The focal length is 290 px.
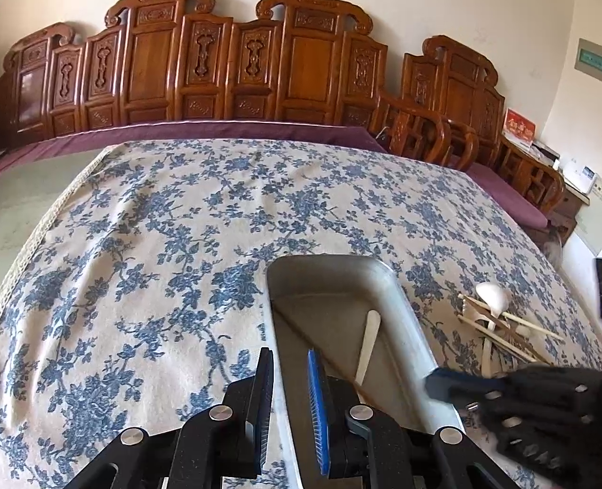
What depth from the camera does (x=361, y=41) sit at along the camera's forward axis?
1.094 metres

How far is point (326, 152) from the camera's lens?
2.118 feet

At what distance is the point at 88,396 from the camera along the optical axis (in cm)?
16.9

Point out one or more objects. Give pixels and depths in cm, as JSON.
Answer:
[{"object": "metal tray", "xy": [410, 322], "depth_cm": 23.0}, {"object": "white spoon", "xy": [370, 336], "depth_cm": 26.0}]

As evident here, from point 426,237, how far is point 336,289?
0.722 ft

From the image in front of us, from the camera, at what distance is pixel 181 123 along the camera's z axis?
107.4 centimetres

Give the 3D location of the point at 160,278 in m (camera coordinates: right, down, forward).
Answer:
(-0.150, 0.033, 0.284)

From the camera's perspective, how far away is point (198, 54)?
101.7 centimetres

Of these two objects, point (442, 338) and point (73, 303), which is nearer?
point (73, 303)

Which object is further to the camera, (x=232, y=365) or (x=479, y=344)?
(x=479, y=344)

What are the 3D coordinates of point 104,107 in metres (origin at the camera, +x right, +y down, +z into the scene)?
(-0.883, -0.669, 1.012)

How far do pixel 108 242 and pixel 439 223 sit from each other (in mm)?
518

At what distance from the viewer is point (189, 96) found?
42.95 inches

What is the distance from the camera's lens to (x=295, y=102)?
46.76 inches

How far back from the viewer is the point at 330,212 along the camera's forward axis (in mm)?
434

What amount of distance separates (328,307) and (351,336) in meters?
0.039

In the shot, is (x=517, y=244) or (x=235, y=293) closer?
(x=235, y=293)

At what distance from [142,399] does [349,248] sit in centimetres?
29.3
